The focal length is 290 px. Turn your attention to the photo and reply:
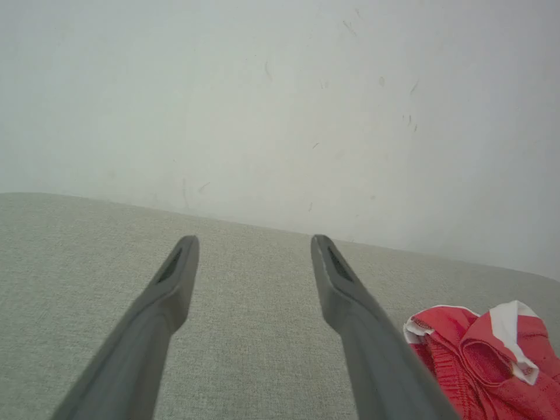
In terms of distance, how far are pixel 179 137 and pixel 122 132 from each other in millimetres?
104

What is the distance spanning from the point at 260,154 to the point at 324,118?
0.136 meters

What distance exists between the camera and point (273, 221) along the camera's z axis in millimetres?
621

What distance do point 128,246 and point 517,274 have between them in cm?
63.6

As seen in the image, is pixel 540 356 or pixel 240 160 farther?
pixel 240 160

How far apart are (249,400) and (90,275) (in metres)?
0.190

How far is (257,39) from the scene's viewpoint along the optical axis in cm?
47.5

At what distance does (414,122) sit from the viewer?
21.87 inches

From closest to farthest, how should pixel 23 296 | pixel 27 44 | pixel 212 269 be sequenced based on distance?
pixel 23 296, pixel 212 269, pixel 27 44

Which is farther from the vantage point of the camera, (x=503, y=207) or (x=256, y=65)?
(x=503, y=207)

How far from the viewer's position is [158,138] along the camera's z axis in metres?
0.527

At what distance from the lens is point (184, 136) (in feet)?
1.736

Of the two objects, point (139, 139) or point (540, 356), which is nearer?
point (540, 356)

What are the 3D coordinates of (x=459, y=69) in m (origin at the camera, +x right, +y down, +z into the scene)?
(0.318, -0.251, 0.523)

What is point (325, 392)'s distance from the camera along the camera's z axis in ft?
0.692

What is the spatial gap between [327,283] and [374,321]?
1.8 cm

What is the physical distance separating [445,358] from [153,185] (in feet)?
1.773

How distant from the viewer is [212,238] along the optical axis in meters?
0.377

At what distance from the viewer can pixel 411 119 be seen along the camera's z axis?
0.553 m

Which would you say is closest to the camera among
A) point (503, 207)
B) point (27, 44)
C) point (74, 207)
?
point (74, 207)

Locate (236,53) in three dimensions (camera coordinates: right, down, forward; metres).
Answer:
(-0.073, -0.261, 0.481)

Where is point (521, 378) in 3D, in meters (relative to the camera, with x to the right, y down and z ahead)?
(0.174, 0.121, 0.200)

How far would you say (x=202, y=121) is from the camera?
1.706ft
